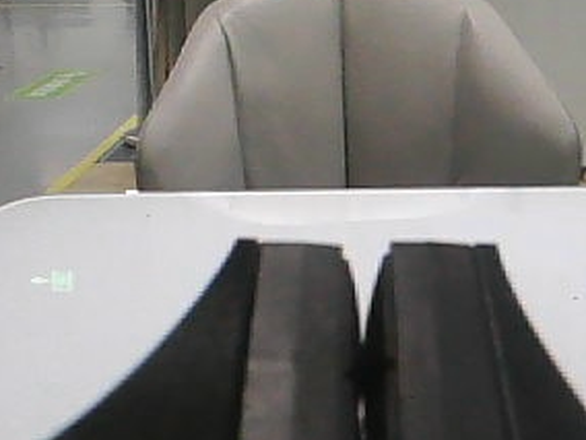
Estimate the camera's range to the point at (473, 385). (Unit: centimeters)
9.0 cm.
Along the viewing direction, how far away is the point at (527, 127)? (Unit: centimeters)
109.0 cm.
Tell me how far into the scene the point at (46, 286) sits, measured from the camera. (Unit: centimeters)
76.0 cm.
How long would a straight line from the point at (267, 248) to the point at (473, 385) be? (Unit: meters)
0.031 m.
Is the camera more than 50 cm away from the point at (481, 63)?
Yes.
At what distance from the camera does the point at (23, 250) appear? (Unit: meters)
0.829 m.
